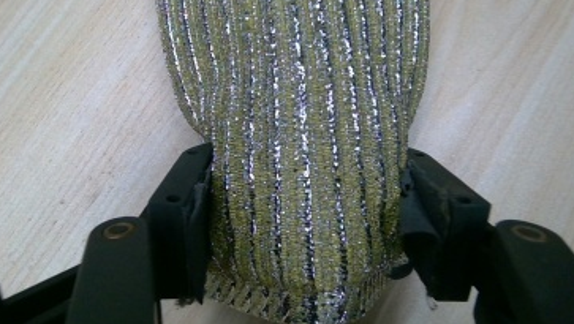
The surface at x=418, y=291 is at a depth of 10.8 centimeters.
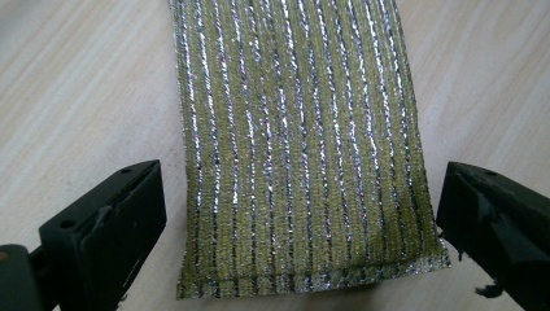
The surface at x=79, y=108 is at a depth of 11.4 centimeters.
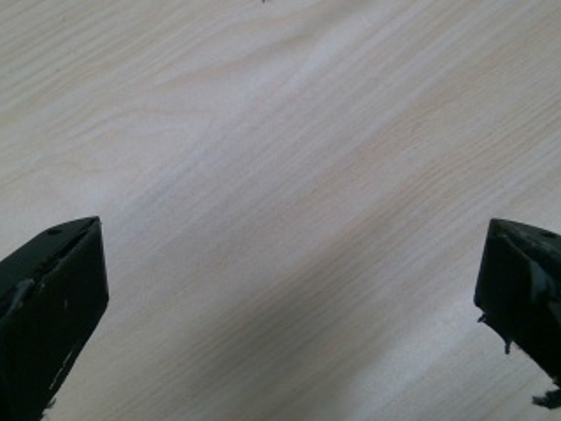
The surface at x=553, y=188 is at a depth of 15.4 centimeters.
